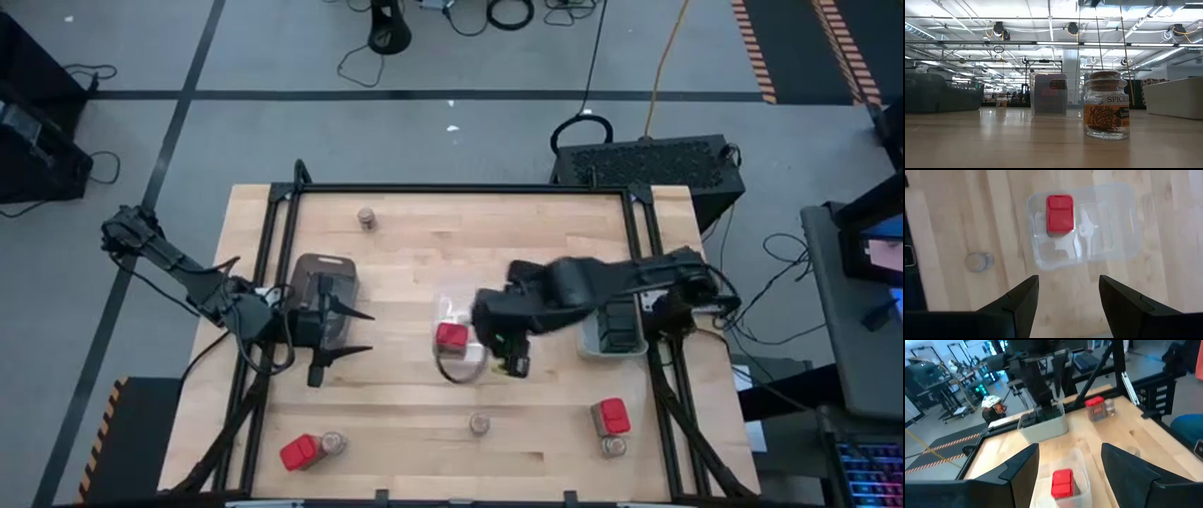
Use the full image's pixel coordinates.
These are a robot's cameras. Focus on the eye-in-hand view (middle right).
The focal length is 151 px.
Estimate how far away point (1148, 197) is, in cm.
35.8
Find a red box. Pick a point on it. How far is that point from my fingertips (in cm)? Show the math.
Where the fingertips would meet: pixel (1068, 280), depth ≈ 10.9 cm
Red box: pixel (1060, 214), depth ≈ 26.0 cm
Ahead = object depth - fingertip depth = 26.0 - 10.9 = 15.1 cm
Right of the fingertips ≈ 0.0 cm
Down from the fingertips ≈ -8.8 cm
Straight-line distance = sqrt(ahead^2 + right^2 + down^2) = sqrt(15.1^2 + 0.0^2 + (-8.8)^2) = 17.5 cm
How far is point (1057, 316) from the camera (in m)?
0.36
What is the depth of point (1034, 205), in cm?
34.1
